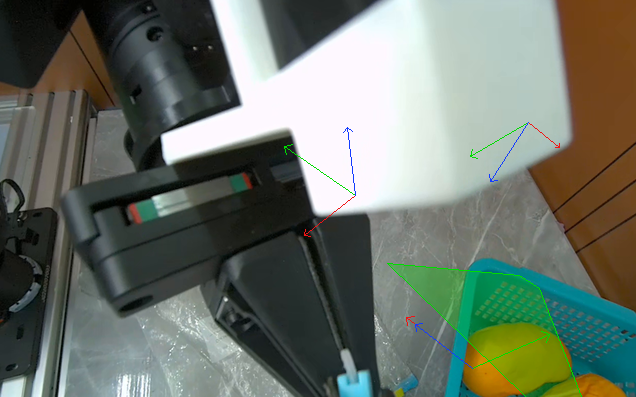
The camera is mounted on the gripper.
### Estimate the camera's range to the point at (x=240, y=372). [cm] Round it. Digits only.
41

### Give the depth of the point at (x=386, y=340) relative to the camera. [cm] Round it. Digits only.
43

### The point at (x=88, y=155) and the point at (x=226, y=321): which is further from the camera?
point at (x=88, y=155)

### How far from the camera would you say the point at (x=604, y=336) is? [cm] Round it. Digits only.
37

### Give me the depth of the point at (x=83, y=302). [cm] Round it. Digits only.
45

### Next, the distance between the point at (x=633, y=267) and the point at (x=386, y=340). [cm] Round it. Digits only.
37

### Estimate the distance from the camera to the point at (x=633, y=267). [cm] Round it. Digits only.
43

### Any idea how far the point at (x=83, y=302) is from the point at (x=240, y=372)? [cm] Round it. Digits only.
21

